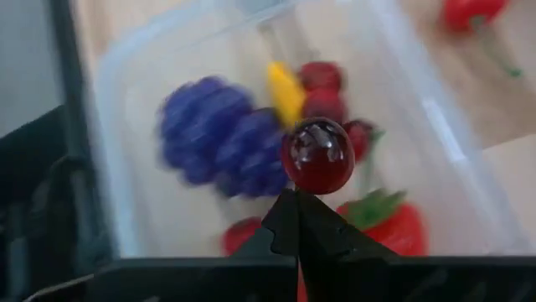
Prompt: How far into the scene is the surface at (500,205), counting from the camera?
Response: 12.2cm

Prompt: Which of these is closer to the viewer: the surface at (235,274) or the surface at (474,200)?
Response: the surface at (235,274)

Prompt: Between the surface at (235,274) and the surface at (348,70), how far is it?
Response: 13.3cm

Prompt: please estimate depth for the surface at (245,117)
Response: 10.6cm

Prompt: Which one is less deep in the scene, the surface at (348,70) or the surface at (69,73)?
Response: the surface at (348,70)

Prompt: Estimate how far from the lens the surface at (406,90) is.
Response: 13.7cm

